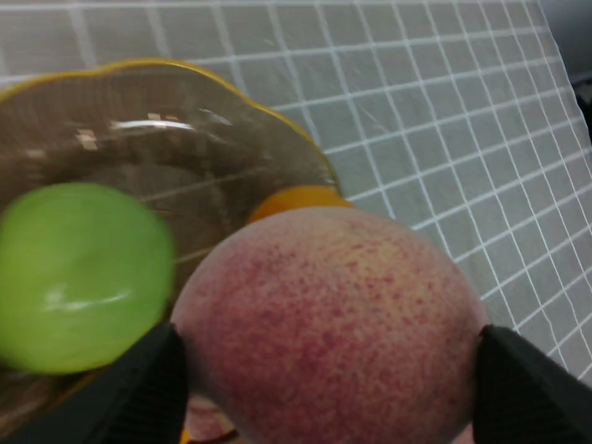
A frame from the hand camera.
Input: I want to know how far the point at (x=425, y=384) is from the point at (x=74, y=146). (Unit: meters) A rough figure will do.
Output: roughly 0.25 meters
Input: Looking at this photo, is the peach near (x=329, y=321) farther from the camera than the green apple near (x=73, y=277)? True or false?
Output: false
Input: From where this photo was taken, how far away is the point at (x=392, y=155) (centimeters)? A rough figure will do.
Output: I'd estimate 47 centimeters.
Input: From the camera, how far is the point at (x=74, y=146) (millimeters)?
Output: It's roughly 300 millimeters from the lens.
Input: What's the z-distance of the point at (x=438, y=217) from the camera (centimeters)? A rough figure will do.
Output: Roughly 48 centimeters.
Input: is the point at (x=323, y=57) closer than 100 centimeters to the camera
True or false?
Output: true
